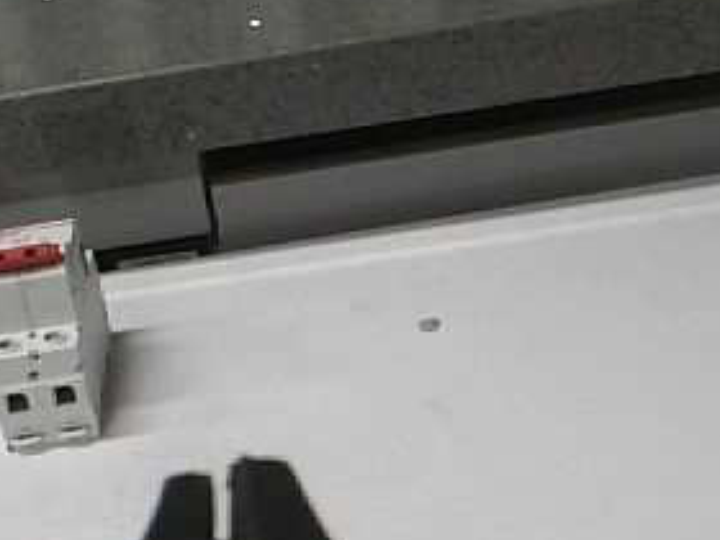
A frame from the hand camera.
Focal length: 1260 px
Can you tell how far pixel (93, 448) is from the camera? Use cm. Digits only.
45.7
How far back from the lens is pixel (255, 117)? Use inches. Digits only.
21.4
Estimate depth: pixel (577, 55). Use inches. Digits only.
21.5
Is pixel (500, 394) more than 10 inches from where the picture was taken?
yep
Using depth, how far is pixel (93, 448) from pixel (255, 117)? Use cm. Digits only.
16.6
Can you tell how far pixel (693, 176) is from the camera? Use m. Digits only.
0.592
